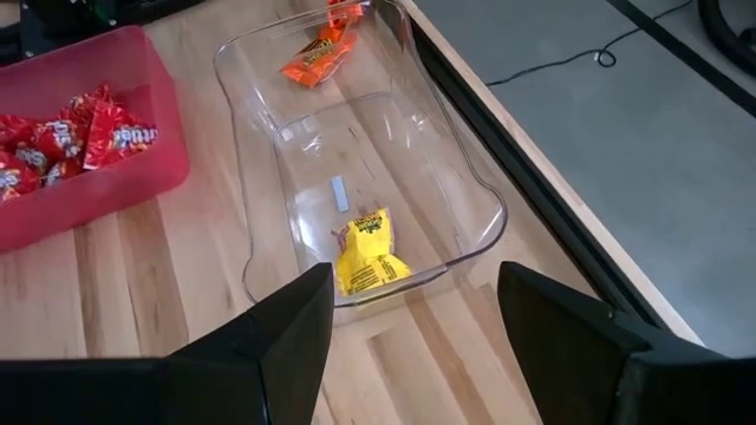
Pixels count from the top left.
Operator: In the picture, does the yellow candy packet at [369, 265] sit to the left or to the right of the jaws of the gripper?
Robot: left
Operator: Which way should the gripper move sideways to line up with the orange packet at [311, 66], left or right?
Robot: left
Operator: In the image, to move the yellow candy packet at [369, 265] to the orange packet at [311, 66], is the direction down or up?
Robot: up
